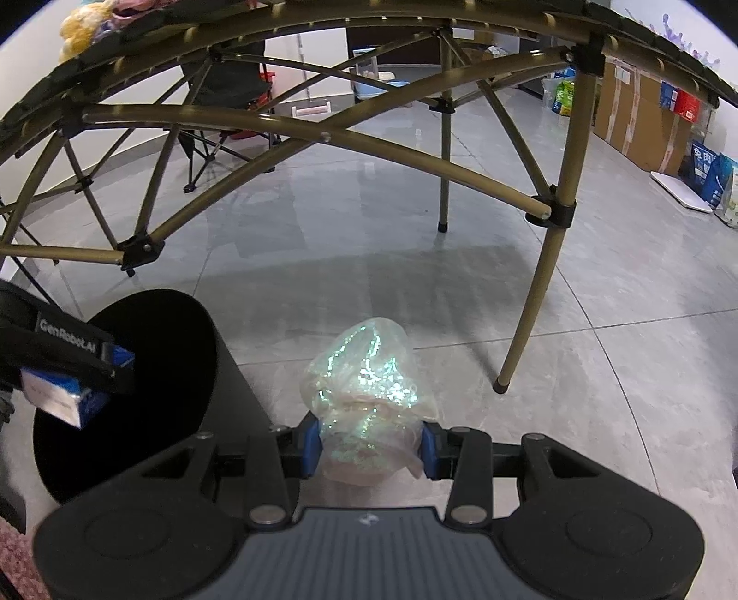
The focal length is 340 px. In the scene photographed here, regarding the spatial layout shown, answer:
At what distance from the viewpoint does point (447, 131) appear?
1.847 feet

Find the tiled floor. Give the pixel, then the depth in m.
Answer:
[598,369], 0.503 m

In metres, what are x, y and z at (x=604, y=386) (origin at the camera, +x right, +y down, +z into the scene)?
(0.398, 0.088, 0.481)

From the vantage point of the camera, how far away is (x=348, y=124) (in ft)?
0.68

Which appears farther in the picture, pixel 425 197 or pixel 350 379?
pixel 425 197

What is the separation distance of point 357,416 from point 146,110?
0.24 meters

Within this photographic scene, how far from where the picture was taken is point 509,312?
59.3cm

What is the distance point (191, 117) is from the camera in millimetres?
174

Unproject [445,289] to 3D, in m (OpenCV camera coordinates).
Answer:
(0.141, -0.085, 0.638)

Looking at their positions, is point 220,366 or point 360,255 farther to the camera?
point 360,255

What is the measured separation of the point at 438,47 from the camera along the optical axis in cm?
279.6

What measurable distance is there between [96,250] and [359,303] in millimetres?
451

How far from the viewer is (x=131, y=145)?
1.45 metres

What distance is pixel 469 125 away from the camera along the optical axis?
1.31 m

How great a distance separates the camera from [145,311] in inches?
11.33

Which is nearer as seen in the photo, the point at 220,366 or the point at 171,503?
the point at 171,503

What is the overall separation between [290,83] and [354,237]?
1.29 m

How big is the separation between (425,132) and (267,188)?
0.73 m
